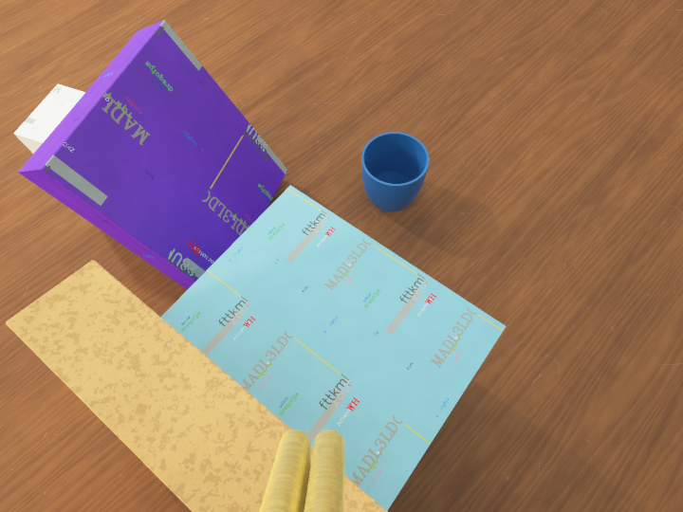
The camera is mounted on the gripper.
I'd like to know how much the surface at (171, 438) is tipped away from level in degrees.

11

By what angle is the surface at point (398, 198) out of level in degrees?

86

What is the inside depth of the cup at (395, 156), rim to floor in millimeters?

39

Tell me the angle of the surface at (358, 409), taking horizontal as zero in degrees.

0

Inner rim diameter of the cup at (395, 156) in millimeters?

44

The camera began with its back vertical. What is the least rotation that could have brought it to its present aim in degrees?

64

